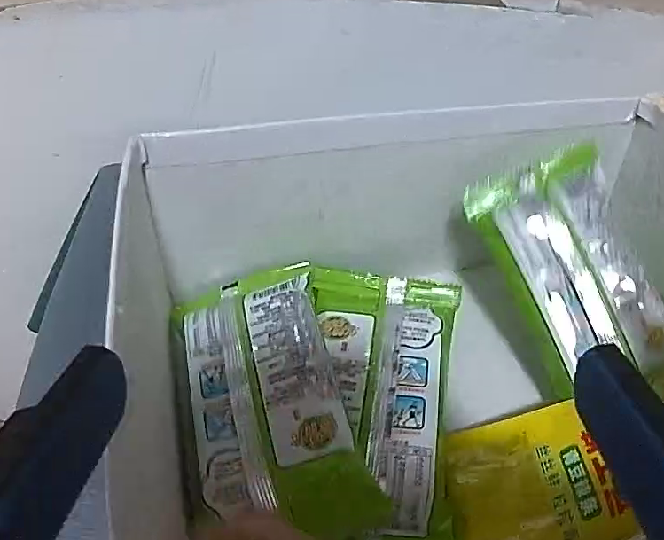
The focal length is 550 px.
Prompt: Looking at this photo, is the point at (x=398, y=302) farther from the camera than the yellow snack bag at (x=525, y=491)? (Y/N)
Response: Y.

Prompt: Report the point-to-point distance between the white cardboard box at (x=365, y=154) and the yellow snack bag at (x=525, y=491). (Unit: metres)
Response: 0.172

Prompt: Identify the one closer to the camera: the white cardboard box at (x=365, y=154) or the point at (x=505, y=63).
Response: white cardboard box at (x=365, y=154)

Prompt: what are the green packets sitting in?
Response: a white box

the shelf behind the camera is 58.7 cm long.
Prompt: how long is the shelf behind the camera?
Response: 58.7 cm

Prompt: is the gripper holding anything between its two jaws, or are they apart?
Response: nothing gripped, jaws are apart

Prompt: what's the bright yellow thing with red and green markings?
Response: it's a yellow plastic packet with printed writing on it.

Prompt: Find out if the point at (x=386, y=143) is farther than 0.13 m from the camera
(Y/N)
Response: Y.

